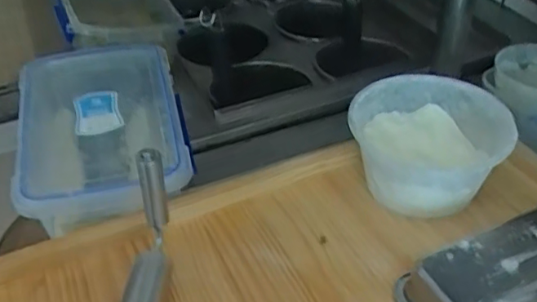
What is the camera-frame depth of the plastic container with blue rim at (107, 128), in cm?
68.2
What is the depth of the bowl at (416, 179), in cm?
62.7
